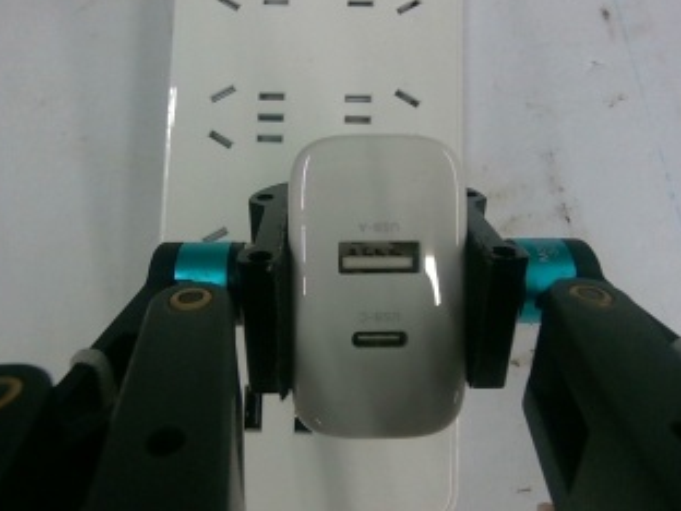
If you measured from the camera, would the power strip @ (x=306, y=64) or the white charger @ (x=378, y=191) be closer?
The white charger is nearer the lens.
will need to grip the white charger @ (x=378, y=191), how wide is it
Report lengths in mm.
I'd put it at 32 mm.
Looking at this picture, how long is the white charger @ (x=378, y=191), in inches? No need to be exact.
That's around 2 in.
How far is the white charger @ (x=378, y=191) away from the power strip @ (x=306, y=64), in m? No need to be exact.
Approximately 0.06 m.
